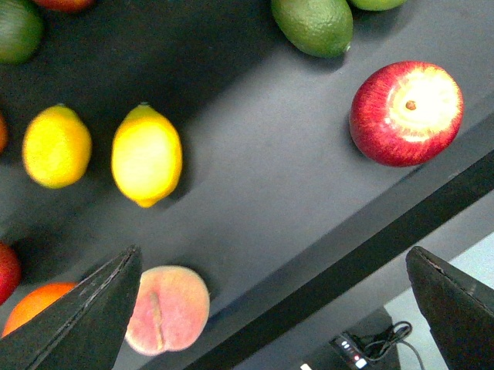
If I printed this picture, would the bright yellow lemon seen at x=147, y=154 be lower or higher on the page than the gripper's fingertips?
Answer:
The bright yellow lemon seen at x=147, y=154 is higher in the picture.
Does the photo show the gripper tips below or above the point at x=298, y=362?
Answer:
In the photo, the gripper tips are above the point at x=298, y=362.
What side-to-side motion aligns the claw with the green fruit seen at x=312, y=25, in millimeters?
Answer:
About 49 millimeters right.
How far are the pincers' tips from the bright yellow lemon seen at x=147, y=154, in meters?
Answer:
0.208 meters.
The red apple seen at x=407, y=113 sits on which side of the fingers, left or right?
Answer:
Going by the photo, right.
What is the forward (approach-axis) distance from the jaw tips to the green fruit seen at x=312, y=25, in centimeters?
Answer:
Estimated 22.6 centimeters.
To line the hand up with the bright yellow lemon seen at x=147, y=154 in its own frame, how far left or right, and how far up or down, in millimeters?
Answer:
Shift 98 millimeters left and 42 millimeters down.
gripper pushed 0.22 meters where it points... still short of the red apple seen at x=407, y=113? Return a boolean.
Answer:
false
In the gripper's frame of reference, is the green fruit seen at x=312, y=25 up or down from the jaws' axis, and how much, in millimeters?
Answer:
Move 60 millimeters up.
